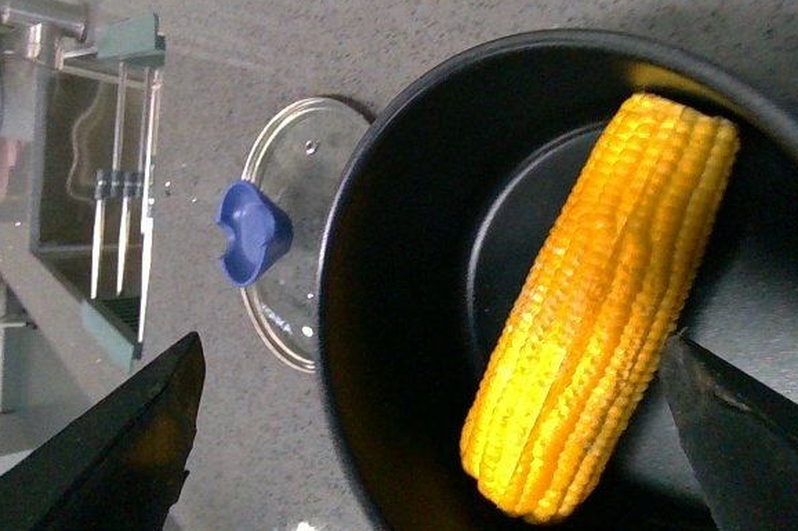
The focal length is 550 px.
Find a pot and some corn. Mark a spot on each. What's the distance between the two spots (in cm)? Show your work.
Pot: at (374, 301), depth ~ 23.2 cm
Corn: at (595, 301), depth ~ 17.4 cm
Offset in the image plane ~ 7.0 cm
Depth offset = 23.2 - 17.4 = 5.8 cm
Distance = sqrt(offset in the image plane**2 + depth offset**2) = sqrt(7.0**2 + 5.8**2) = 9.1 cm
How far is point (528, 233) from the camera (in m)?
0.23
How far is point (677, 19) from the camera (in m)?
0.19
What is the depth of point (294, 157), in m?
0.37
